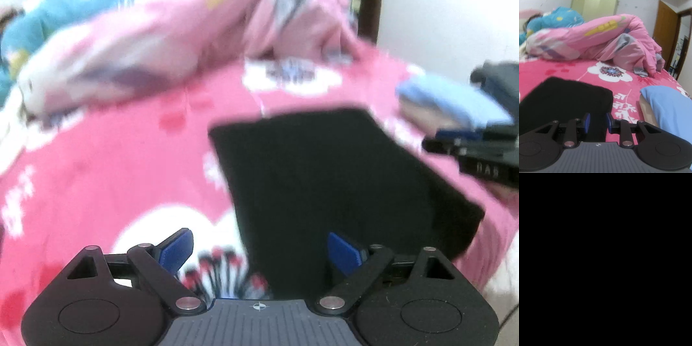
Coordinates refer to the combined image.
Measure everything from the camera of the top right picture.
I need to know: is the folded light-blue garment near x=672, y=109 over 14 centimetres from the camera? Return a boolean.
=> True
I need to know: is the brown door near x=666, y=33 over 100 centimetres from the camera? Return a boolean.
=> True
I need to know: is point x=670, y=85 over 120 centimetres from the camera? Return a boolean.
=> False
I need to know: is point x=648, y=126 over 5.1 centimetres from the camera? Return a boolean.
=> True
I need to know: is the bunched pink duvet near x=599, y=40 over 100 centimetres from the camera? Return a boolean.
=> False
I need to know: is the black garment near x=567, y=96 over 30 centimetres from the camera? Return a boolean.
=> False
